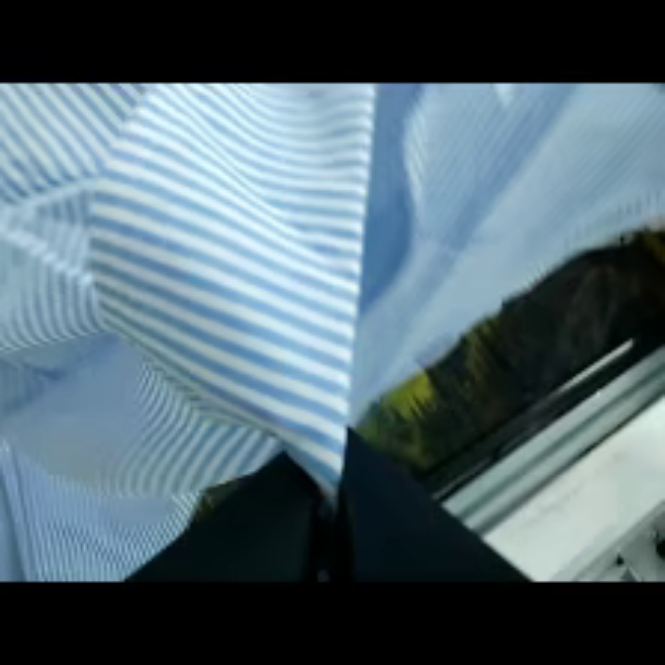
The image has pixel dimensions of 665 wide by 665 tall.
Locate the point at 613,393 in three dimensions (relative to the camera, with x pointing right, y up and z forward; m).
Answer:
(0.292, -0.047, 0.686)

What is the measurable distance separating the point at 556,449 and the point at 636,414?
0.100m

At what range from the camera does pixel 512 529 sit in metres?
0.601

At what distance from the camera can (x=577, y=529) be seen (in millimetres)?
618

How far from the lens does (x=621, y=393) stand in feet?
2.257

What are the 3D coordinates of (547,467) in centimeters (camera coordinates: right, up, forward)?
(21.3, -11.0, 63.6)

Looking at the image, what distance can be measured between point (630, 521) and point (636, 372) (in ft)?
0.496

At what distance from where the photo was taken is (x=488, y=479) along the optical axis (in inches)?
24.18

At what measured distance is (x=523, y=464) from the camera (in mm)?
629

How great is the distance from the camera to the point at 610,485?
0.645 metres

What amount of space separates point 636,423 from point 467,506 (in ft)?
0.669

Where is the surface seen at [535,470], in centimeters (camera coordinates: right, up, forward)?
(20.1, -11.1, 63.2)

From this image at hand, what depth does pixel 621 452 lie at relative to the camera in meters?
0.663

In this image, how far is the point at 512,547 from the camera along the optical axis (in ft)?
1.949

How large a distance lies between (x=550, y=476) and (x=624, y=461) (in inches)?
3.24

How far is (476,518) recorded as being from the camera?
597 mm

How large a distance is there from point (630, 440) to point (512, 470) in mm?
134
